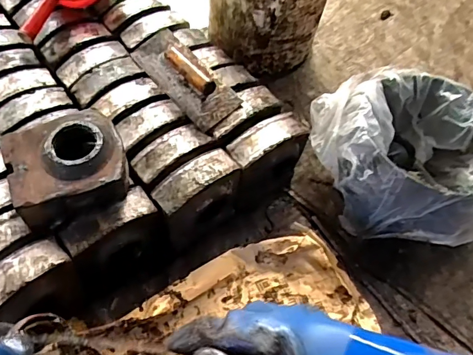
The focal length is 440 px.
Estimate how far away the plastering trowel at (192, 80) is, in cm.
86.5
